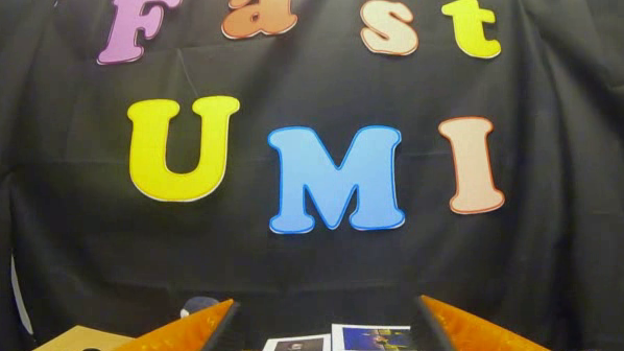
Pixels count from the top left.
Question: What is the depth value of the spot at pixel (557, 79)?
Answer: 83.8 centimeters

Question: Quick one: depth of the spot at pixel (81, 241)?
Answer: 85.3 centimeters

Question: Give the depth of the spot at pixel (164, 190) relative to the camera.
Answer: 89.0 centimeters

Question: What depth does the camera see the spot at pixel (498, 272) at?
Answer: 85.8 centimeters

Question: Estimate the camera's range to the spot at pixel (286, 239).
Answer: 89.3 centimeters

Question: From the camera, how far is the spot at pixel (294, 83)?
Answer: 95.2 centimeters

